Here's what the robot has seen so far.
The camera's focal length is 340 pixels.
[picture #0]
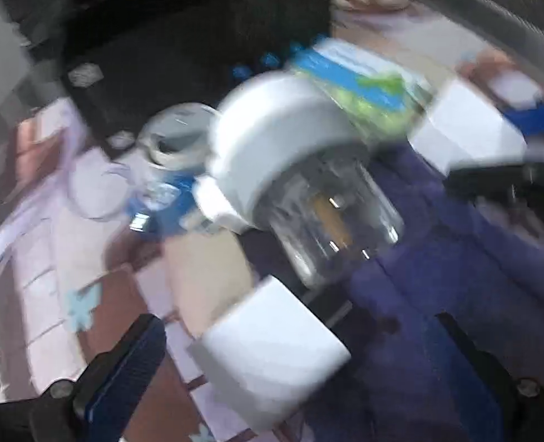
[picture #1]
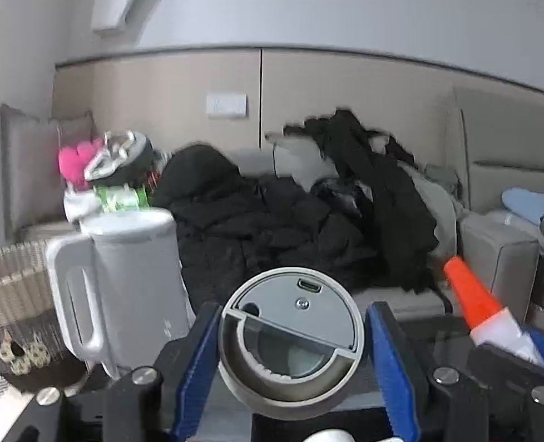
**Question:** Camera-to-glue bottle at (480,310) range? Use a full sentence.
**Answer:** The photo places the glue bottle at (480,310) at a depth of 12.0 cm.

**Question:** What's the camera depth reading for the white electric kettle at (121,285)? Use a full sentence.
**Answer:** The camera is separated from the white electric kettle at (121,285) by 37.9 cm.

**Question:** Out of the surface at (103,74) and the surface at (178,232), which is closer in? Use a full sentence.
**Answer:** Comparing the surface at (103,74) with the surface at (178,232), the nearer to the camera is the surface at (178,232).

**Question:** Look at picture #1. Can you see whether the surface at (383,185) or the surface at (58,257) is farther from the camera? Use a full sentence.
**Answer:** In terms of distance to the camera, between the surface at (383,185) and the surface at (58,257) the larger belongs to the surface at (383,185).

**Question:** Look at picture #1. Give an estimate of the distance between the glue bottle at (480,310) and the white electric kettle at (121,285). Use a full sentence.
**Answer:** The estimated distance from the white electric kettle at (121,285) to the glue bottle at (480,310) is 37.5 cm.

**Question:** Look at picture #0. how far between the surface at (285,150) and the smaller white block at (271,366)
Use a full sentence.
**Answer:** Between the surface at (285,150) and the smaller white block at (271,366), the distance is 7.0 cm.

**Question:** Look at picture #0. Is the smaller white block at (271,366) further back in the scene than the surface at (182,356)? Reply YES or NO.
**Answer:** NO

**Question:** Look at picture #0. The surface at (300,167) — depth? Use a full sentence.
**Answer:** The photo places the surface at (300,167) at a depth of 11.5 cm.

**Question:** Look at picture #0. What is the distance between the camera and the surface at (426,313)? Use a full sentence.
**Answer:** From the lens, the surface at (426,313) is about 12.8 cm away.

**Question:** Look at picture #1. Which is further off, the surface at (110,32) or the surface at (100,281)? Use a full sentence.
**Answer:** Of the surface at (110,32) and the surface at (100,281), the one with the larger depth is the surface at (110,32).

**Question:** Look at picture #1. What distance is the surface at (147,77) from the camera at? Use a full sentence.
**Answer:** The camera sees the surface at (147,77) at a depth of 134.4 cm.

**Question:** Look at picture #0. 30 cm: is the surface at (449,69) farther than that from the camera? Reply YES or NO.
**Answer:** NO

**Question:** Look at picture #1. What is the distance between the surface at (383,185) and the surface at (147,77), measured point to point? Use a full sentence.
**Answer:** The estimated distance from the surface at (147,77) to the surface at (383,185) is 110.8 cm.

